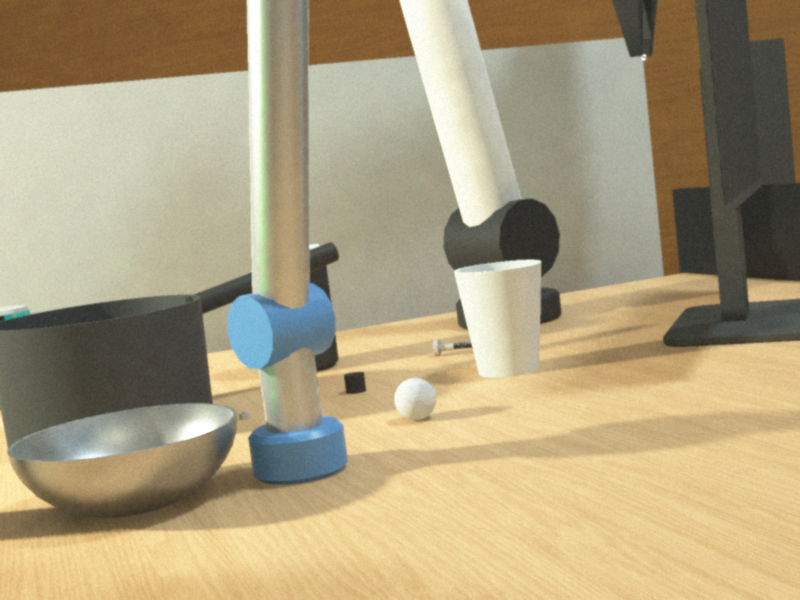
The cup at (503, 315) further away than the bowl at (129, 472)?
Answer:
yes
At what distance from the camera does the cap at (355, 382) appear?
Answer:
43.8in
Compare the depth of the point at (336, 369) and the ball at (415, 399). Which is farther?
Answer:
the point at (336, 369)
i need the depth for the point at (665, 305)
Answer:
57.1in
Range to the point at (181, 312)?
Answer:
40.6in
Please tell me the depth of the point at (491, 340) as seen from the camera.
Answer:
43.4in
